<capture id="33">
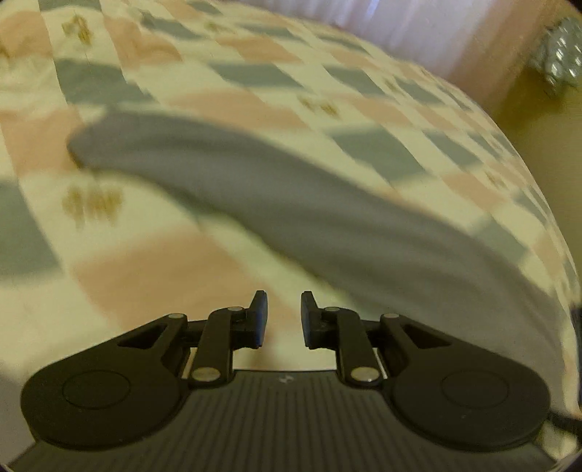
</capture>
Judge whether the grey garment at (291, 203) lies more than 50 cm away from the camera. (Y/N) N
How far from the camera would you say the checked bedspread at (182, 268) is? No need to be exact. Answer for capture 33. approx. 21 cm
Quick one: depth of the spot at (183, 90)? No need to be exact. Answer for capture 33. approx. 35 cm
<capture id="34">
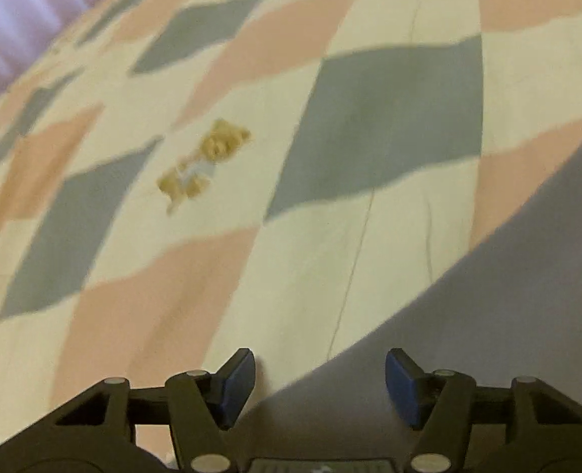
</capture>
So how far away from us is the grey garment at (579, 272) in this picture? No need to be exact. approx. 13 cm
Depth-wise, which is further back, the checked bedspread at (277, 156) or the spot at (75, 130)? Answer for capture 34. the spot at (75, 130)
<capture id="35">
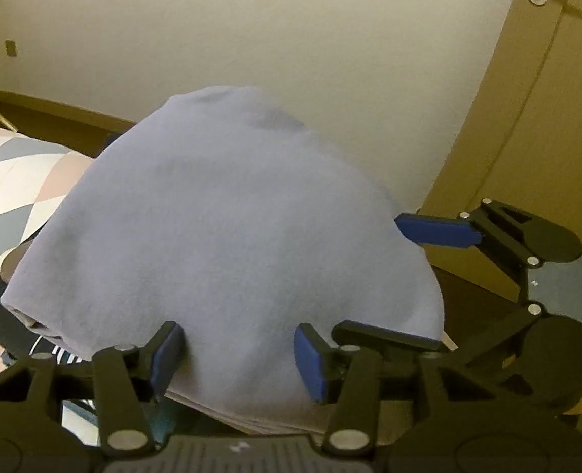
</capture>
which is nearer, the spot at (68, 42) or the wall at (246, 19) the wall at (246, 19)
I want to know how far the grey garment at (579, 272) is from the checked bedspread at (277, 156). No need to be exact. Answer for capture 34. approx. 17 cm
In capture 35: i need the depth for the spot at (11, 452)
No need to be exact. approx. 4 cm
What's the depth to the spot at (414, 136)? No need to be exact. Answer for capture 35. approx. 113 cm
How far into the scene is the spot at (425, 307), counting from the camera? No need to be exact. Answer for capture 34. approx. 14 cm
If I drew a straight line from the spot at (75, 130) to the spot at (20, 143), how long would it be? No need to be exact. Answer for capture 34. approx. 10 cm
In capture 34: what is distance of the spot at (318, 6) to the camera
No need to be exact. approx. 30 cm
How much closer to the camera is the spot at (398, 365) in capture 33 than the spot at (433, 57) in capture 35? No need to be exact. 87 cm
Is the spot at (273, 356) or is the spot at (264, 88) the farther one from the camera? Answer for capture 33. the spot at (264, 88)
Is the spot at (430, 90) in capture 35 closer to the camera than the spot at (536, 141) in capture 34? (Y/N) N
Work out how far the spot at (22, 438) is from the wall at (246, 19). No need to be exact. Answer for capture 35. approx. 119 cm
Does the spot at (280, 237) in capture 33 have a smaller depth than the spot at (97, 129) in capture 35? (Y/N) Y
